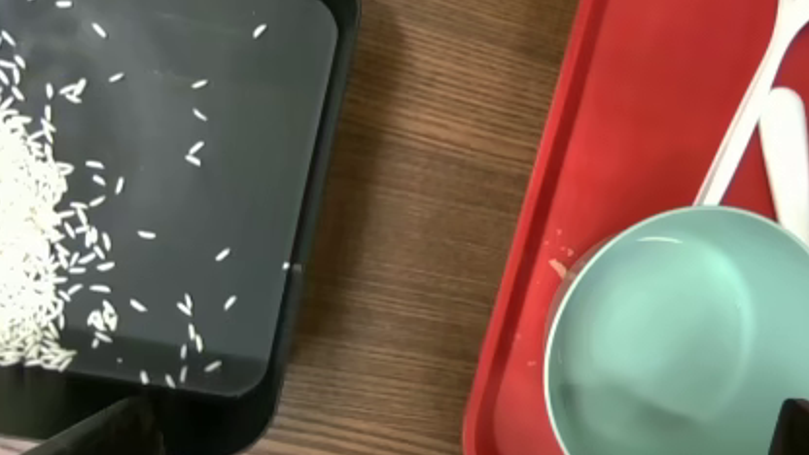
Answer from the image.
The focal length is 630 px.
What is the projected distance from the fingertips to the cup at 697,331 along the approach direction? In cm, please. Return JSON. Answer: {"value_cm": 15.4}
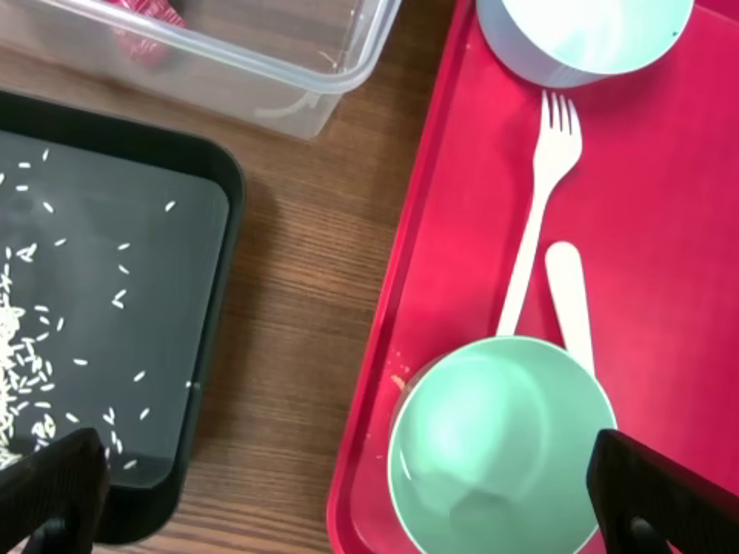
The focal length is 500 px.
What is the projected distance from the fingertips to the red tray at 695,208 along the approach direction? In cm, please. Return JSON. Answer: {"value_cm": 23.7}
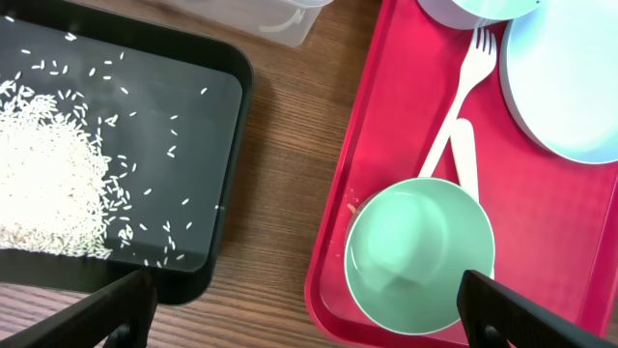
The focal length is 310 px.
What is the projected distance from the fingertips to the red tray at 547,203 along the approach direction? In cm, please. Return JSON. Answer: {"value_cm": 19.0}
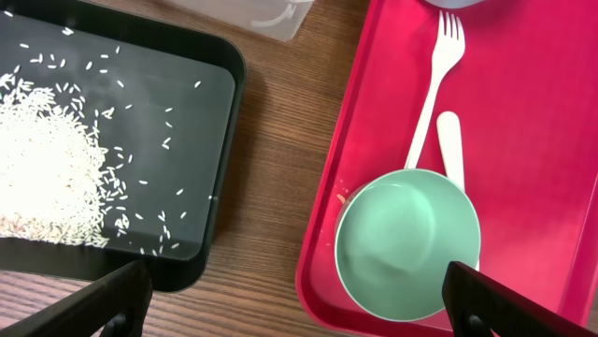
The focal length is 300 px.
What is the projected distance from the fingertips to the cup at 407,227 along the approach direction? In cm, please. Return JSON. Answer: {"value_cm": 15.4}
